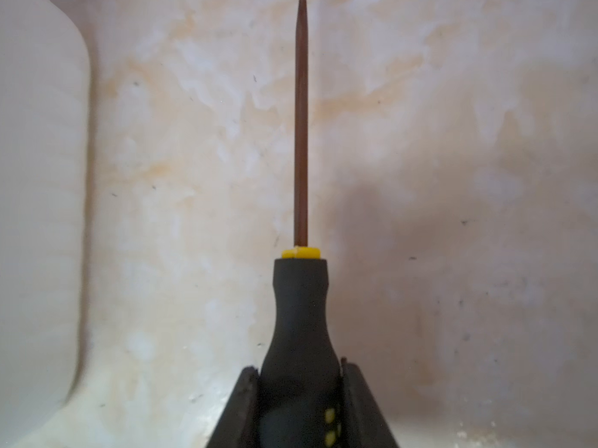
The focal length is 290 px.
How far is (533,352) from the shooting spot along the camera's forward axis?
10.1cm

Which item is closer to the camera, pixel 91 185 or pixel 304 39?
pixel 304 39

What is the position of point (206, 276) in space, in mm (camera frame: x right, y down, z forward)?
(-45, 24, 139)

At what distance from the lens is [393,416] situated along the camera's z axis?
0.365 feet

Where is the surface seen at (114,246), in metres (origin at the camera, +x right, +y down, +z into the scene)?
(-0.101, 0.012, 0.157)

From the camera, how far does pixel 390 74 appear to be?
0.403 feet

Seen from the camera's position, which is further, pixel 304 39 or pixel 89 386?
pixel 89 386

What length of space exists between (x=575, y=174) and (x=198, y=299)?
0.521 feet

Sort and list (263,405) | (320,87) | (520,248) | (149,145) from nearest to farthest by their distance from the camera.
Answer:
(263,405), (520,248), (320,87), (149,145)

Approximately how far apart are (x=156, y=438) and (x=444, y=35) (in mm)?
215

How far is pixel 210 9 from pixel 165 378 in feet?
0.58

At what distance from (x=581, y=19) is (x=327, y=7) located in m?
0.10

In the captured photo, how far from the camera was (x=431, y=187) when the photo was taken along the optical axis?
11.5cm

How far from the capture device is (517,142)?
0.355 ft

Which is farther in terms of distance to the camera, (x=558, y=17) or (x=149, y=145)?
(x=149, y=145)

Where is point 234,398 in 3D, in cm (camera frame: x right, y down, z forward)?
(-1.6, 4.0, 7.0)

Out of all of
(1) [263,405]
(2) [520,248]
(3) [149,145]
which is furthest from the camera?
(3) [149,145]

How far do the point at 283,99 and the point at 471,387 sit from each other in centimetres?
13.3

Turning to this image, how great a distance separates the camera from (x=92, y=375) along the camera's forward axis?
15.5cm

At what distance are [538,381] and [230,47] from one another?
183mm

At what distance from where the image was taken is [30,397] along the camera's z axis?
131 mm

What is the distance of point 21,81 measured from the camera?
129 mm

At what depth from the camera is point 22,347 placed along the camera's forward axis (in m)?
0.13
